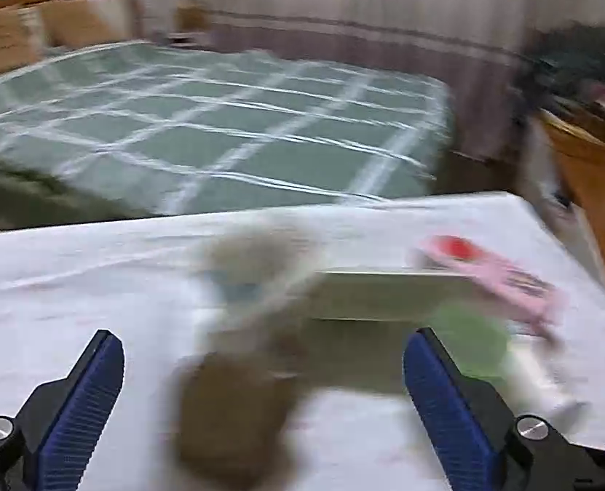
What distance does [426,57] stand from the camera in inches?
106.27

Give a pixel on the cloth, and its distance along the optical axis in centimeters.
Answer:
(44, 285), 31.1 centimeters

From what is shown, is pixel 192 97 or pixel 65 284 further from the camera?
pixel 192 97

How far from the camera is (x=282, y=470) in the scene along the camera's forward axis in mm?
220

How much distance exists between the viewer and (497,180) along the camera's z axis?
8.577 ft

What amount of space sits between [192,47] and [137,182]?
2511 mm

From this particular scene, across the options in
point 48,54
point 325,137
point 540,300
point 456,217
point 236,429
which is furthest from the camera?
point 48,54

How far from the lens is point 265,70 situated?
1965 mm

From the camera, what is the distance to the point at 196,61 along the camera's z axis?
2104 millimetres

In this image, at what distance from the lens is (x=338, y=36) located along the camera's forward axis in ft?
9.296

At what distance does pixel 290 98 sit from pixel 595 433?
1.505m

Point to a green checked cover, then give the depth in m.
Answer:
(190, 125), 1.252 m

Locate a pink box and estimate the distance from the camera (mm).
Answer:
(488,281), 323 mm

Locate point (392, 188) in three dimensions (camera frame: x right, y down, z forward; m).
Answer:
(0.188, -0.116, 0.914)

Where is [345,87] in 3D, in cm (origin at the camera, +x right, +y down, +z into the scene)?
(18.6, -64.9, 177.0)

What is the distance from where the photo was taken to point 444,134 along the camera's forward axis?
1.335m

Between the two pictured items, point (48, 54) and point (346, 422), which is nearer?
point (346, 422)

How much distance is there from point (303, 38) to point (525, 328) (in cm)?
302.0

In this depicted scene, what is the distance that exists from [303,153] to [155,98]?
0.752m

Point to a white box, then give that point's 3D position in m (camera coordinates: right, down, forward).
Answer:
[379, 292], at (0.048, 0.029, 0.275)

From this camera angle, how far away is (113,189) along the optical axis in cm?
91.9
